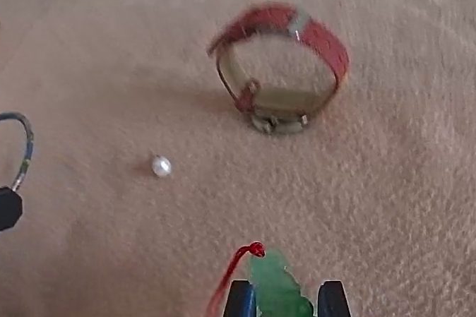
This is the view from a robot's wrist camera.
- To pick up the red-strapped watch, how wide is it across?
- Just about 55 mm.
